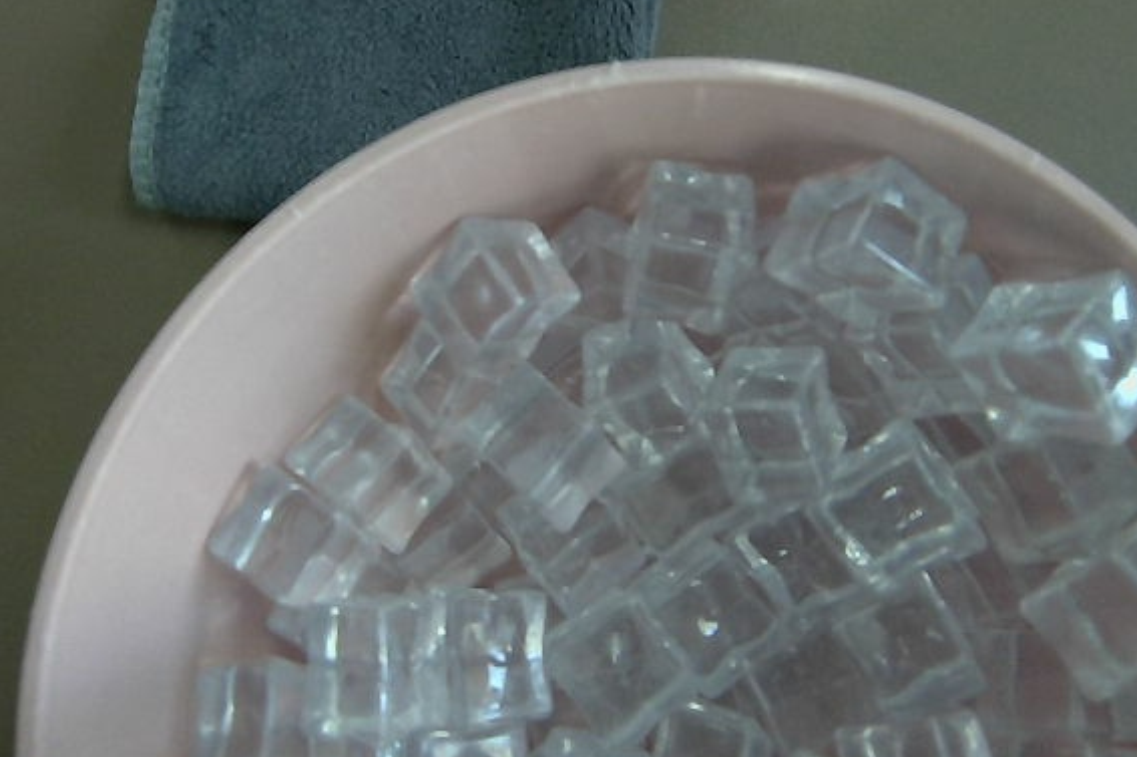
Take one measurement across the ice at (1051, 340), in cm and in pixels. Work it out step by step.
Physical size ≈ 2.6 cm
Opposite edges: (1051, 284), (1051, 436)
Apparent size = 436 − 284 = 152 px
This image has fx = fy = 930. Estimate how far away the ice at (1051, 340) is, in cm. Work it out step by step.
Distance from the camera = focal length × physical size ÷ apparent size = 930 × 2.6 ÷ 152 = 15.9 cm
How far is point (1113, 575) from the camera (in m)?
0.158
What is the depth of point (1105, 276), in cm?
15.1
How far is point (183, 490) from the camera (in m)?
0.166
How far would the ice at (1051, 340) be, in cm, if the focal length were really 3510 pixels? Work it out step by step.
Distance from the camera = focal length × physical size ÷ apparent size = 3510 × 2.6 ÷ 152 = 60.0 cm
